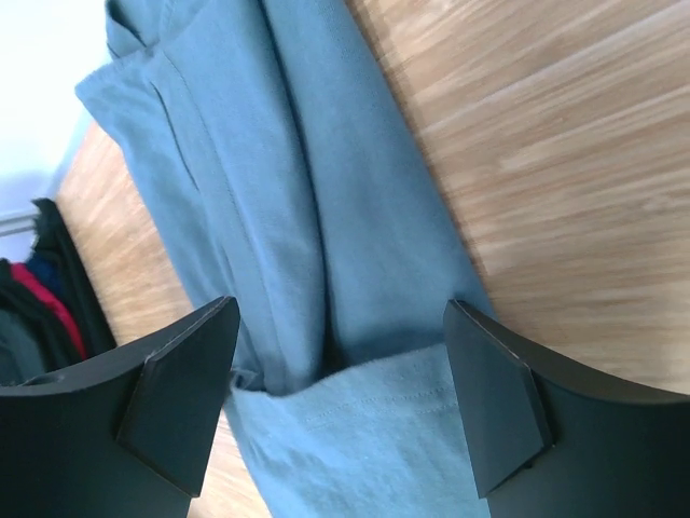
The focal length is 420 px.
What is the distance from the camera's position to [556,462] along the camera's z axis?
7.2 centimetres

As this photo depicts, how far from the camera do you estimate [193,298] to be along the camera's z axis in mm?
275

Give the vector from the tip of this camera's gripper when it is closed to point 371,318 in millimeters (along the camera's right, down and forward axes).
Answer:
(13, 7, 25)

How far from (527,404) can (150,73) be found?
0.225m

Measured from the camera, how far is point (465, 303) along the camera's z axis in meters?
0.139

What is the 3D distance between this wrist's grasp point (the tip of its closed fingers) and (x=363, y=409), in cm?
5.0

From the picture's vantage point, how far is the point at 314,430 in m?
0.195

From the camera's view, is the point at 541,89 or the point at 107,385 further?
the point at 541,89

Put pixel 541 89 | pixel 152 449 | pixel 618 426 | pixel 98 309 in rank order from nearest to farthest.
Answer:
pixel 618 426 → pixel 152 449 → pixel 541 89 → pixel 98 309

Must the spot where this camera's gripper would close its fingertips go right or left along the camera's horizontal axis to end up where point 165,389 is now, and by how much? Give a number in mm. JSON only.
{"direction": "left", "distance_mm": 37}

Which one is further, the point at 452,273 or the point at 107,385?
the point at 452,273

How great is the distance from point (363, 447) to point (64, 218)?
1.654ft

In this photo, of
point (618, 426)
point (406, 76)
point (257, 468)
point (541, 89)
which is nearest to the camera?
point (618, 426)

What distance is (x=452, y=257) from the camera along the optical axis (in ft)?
0.460

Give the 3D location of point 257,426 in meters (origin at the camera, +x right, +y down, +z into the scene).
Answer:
(-0.049, 0.092, 0.231)

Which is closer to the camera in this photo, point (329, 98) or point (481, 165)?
point (481, 165)

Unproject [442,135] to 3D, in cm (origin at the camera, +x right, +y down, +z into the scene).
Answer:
(3.0, -3.9, 13.4)

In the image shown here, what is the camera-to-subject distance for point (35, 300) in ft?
1.655

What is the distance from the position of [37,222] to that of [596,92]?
2.040 feet

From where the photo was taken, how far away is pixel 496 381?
0.329 ft

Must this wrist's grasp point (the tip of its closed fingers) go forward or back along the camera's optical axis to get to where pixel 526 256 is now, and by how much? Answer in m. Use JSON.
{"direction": "back", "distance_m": 0.022}

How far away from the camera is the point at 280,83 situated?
0.162 metres

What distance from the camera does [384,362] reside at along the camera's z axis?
0.531ft

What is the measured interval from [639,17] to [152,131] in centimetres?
23.0

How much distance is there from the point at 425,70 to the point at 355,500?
0.185 meters

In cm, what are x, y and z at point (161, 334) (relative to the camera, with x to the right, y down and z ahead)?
(-4.7, 1.9, 10.6)

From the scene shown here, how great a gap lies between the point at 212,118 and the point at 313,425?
146mm
